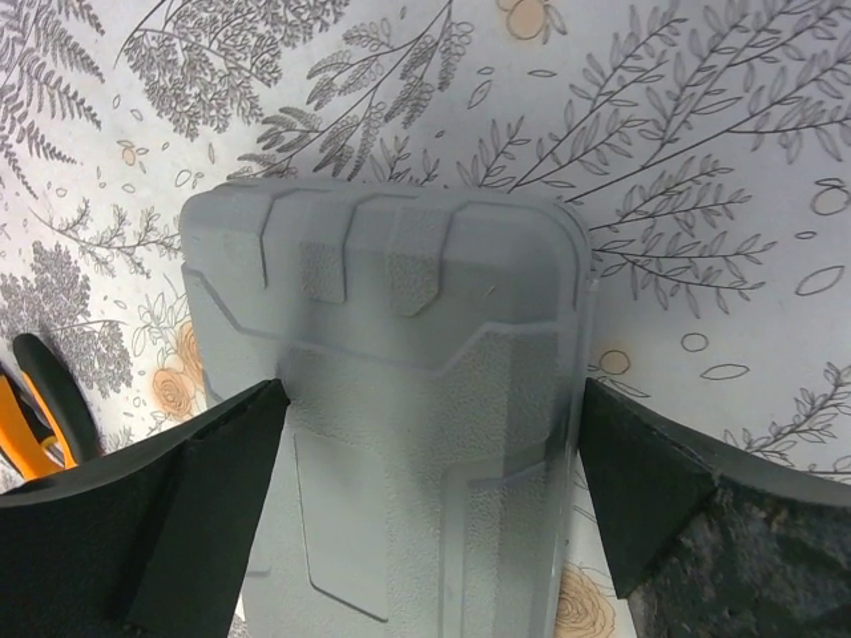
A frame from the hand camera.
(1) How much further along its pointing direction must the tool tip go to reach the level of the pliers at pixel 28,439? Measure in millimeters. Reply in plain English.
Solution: For the fingertips to be even with the pliers at pixel 28,439, the arm must advance 65 mm.
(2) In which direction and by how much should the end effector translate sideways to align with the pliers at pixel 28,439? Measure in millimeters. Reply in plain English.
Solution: The horizontal offset in the image from the tool tip to the pliers at pixel 28,439 is 244 mm left.
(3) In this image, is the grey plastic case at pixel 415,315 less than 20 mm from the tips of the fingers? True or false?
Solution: False.
